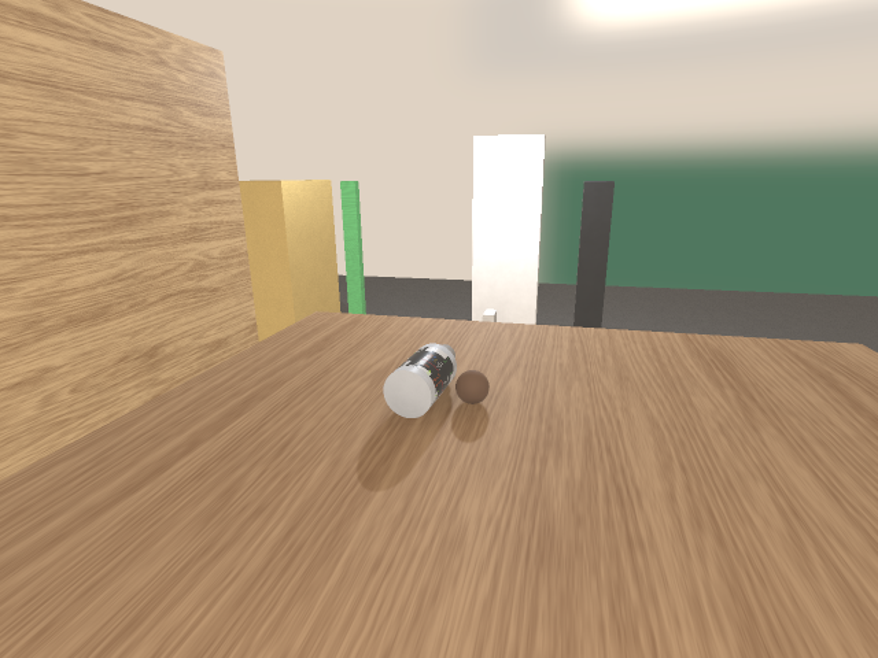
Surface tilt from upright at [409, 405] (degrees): 0 deg
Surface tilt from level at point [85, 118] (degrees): 90 deg
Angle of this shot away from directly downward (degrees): 73 deg
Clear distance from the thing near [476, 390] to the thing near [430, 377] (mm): 11 mm
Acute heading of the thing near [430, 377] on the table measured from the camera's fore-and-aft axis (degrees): 19 deg
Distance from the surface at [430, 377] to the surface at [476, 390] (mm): 63 mm
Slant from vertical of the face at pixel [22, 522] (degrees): 90 deg
